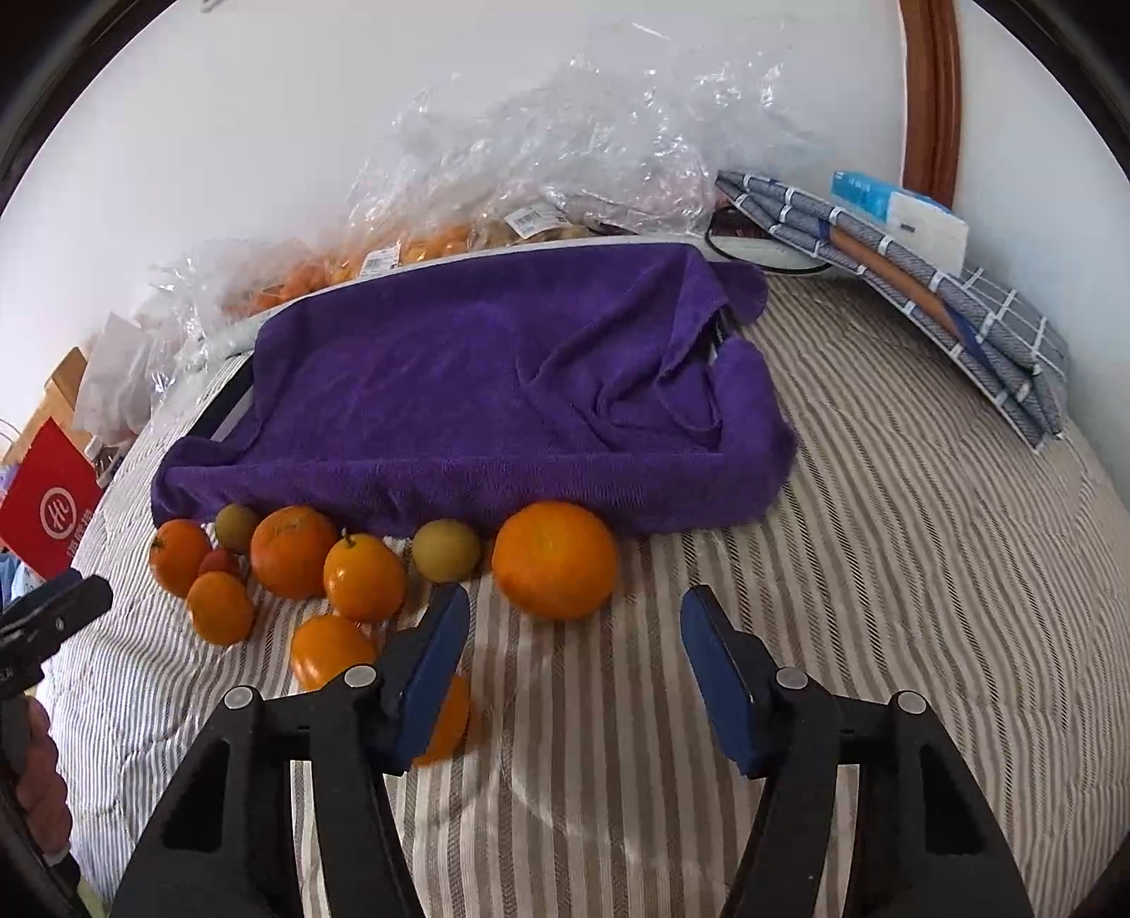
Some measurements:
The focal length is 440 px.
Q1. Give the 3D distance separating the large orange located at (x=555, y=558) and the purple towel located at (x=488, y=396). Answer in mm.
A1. Approximately 117 mm.

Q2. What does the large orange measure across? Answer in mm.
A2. Best guess: 41 mm.

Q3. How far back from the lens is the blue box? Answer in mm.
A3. Roughly 252 mm from the viewpoint.

